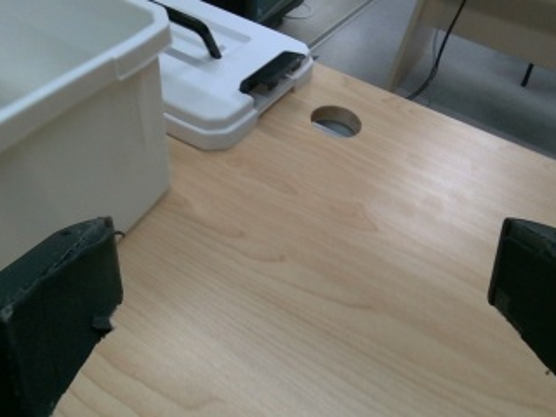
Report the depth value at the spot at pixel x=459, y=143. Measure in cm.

36.6 cm

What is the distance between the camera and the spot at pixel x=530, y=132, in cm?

152.7 cm

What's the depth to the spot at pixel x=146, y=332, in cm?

21.6 cm

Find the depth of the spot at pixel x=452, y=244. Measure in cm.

28.5 cm

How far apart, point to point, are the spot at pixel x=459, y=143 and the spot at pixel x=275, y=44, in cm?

20.8 cm

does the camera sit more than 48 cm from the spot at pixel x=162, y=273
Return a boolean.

false

